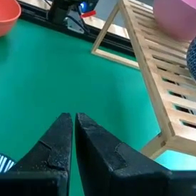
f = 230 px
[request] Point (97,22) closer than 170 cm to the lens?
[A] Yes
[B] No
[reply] [A]
